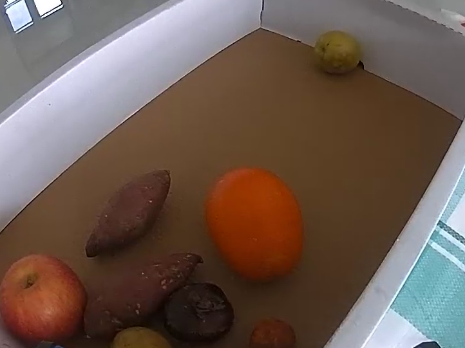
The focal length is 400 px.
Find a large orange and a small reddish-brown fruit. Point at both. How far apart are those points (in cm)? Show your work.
Large orange: pixel (254, 221), depth ≈ 25.9 cm
Small reddish-brown fruit: pixel (272, 340), depth ≈ 24.7 cm
Offset in the image plane ≈ 7.7 cm
Depth offset = 25.9 − 24.7 = 1.2 cm
Straight-line distance = √(offset in the image plane² + depth offset²) = √(7.7² + 1.2²) = 7.8 cm
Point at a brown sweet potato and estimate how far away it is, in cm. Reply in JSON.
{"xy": [137, 294], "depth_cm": 26.0}
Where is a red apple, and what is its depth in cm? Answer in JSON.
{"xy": [42, 298], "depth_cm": 24.1}
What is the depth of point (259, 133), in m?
0.373
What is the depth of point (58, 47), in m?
1.435
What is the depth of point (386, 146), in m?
0.357
